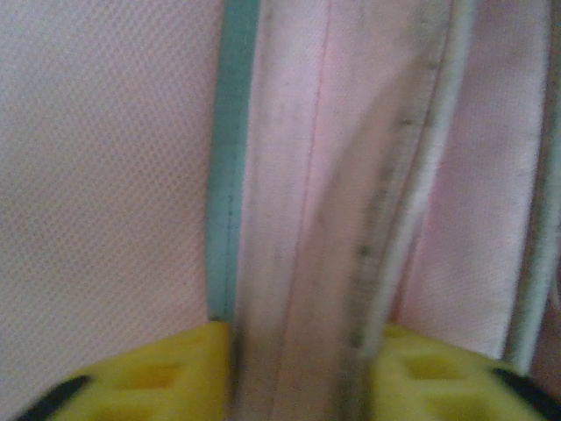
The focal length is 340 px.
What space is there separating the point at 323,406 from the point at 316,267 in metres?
0.033

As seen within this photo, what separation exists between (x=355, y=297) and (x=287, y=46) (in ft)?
0.196

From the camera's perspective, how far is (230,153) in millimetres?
80

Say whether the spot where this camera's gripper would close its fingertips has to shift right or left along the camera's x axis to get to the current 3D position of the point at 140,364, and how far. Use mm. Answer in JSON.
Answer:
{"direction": "left", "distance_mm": 32}

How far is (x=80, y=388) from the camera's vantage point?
6.1cm

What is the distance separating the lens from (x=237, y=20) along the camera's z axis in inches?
2.97

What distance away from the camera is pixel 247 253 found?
8.3 cm

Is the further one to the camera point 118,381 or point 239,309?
point 239,309

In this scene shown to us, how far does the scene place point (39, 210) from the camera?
90 millimetres

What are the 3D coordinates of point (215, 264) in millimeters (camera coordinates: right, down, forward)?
(-17, 13, 83)

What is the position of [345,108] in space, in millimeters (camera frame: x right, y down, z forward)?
(15, -24, 80)

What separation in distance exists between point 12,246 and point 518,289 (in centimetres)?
12.8

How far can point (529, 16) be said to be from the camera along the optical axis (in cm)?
7.4

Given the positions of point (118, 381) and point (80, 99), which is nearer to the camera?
point (118, 381)

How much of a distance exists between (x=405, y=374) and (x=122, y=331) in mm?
70

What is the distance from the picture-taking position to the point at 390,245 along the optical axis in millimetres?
78

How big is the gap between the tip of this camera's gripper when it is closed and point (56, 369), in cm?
6.6

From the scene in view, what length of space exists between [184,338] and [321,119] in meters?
0.060

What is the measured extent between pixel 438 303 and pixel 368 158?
0.039 m

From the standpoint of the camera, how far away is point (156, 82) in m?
0.080

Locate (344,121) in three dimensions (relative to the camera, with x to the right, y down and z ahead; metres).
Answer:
(0.014, -0.021, 0.080)

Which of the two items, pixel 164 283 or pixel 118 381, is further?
pixel 164 283

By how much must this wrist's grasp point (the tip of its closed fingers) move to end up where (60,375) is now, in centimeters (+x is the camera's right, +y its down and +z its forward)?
(-6.4, 1.2, 0.1)

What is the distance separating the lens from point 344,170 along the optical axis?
0.081 metres
